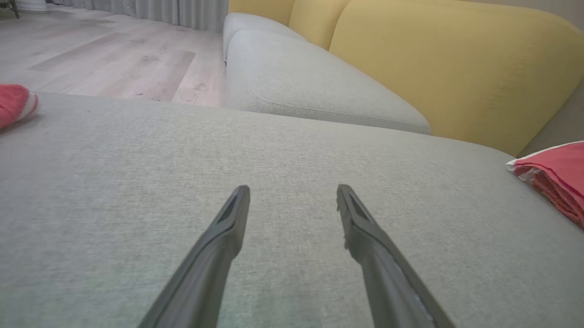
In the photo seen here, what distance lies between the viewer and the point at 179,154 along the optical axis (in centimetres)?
18.7

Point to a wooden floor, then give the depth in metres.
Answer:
(113,55), 1.431 metres

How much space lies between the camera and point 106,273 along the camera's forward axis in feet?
0.34

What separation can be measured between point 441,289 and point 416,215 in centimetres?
6.4

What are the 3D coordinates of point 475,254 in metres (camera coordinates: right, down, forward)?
(0.144, 0.064, 0.170)

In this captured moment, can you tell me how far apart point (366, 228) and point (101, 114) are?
271 millimetres

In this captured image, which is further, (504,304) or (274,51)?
(274,51)

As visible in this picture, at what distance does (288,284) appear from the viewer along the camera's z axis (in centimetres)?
12.1

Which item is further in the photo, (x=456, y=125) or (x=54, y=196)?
(x=456, y=125)

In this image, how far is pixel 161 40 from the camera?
2.02 m

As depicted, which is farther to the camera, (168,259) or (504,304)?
(504,304)

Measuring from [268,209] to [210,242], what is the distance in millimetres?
84

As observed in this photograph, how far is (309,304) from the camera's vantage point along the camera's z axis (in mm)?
115

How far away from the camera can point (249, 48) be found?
2.659 feet

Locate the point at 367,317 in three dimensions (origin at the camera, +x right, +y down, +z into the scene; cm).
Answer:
(4.0, 7.6, 11.5)

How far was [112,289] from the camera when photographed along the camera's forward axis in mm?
100

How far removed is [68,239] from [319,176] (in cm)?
17.1

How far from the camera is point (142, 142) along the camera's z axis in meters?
0.19
